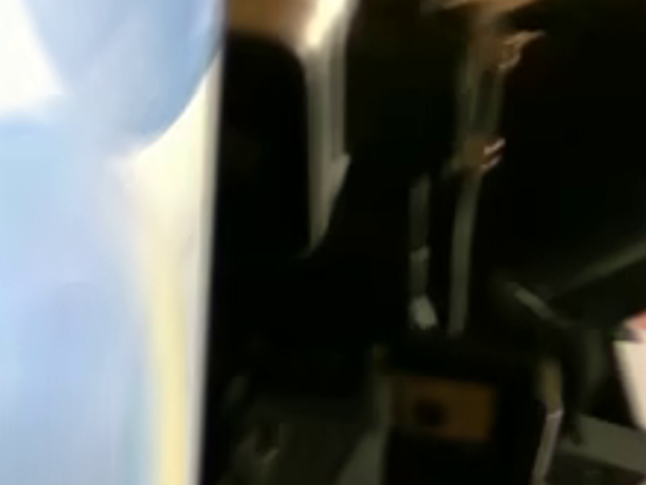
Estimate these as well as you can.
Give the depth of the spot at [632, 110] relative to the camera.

209 millimeters

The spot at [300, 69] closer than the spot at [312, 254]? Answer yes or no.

Yes

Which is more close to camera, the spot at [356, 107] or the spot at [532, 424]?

The spot at [356, 107]

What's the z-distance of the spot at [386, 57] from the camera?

135 millimeters

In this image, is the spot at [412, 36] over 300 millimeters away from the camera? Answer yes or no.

No

